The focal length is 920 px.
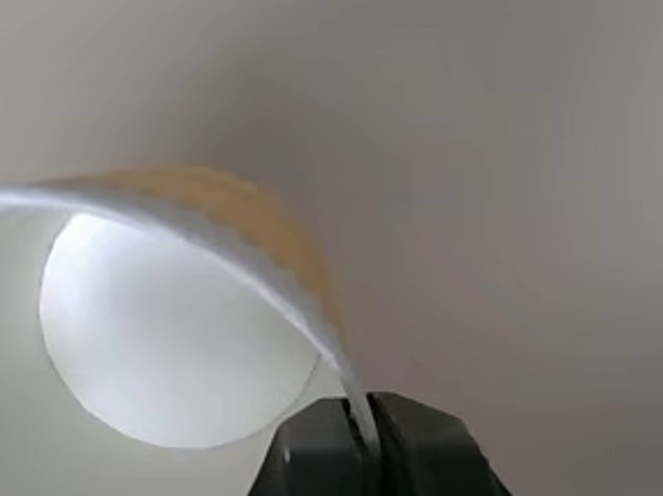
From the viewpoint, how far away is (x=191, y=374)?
16.5cm

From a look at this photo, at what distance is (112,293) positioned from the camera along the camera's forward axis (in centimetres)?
16.1

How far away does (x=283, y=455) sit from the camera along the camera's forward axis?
0.08m

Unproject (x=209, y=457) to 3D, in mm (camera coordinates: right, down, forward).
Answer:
(-23, 40, 169)

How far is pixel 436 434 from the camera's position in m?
0.08

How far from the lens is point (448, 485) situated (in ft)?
0.23

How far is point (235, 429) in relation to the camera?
6.66 inches

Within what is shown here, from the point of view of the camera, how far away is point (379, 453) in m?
0.08

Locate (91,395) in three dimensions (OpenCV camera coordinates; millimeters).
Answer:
(-45, 28, 167)

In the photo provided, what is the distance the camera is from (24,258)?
151 millimetres

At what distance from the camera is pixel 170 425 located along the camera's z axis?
0.555ft
